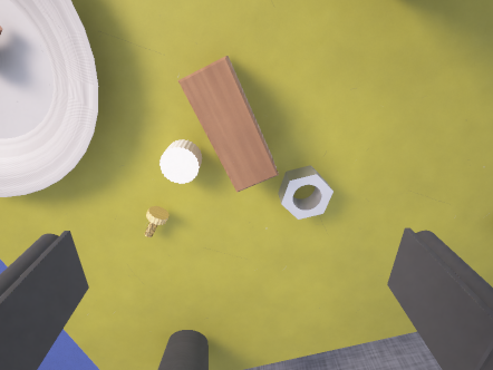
Q1. teleop check: sideways distance from claw to the bolt?
[A] 0.072 m left [B] 0.072 m right
A1. A

Q2. In the gripper's own frame, what is the left/right and up/down move toward the block?
A2. 0.005 m left, then 0.015 m up.

Q3. Determine the left-right offset of the nut from the fingertips.
[A] 0.064 m left [B] 0.064 m right
A3. B

Q4. Left or right: which way must the jaws travel to line up with the cap?
[A] right [B] left
A4. B

Q5. Tell me the distance from the viewpoint to the nut.
[A] 0.342 m [B] 0.241 m
A5. B

